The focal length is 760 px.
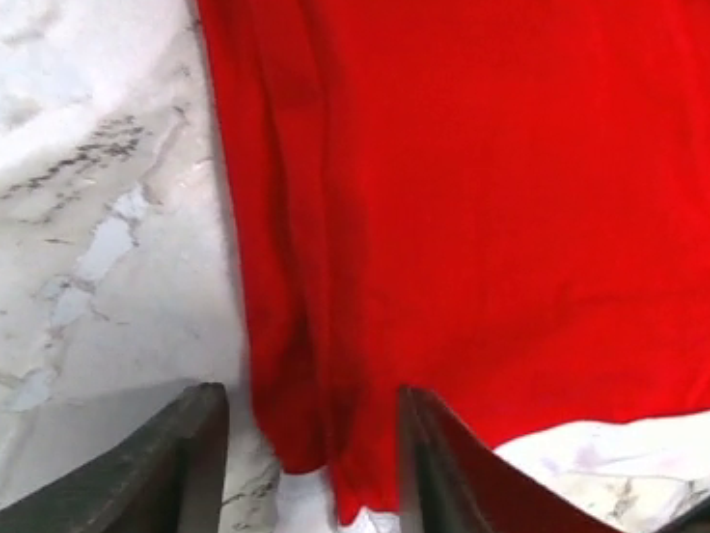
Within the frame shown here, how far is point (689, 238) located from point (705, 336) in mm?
29

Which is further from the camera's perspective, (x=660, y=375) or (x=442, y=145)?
(x=660, y=375)

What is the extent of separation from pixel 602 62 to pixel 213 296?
0.325 ft

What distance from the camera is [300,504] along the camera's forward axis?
6.59 inches

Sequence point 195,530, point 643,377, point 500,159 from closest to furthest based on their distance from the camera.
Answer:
point 195,530 < point 500,159 < point 643,377

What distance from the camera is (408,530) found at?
0.425 ft

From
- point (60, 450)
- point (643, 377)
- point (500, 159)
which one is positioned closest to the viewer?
point (60, 450)

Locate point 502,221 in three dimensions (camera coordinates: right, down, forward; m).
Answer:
(0.033, -0.010, 0.169)

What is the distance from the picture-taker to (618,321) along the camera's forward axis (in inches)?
7.49

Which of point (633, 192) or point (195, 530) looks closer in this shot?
point (195, 530)

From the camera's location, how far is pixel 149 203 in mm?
136

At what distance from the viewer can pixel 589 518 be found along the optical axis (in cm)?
8.2

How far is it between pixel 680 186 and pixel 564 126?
40mm

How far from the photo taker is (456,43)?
0.498 feet

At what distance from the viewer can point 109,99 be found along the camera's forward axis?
0.127m

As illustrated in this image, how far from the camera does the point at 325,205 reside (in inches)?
5.64

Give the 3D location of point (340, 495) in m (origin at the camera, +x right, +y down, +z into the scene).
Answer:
(-0.003, 0.049, 0.161)

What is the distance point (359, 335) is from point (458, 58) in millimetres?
58

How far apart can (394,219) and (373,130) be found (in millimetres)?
19

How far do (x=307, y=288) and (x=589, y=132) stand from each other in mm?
76

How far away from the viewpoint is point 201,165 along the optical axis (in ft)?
0.453

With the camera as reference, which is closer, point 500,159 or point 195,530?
point 195,530

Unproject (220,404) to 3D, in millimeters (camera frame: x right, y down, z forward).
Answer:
(-25, 26, 142)
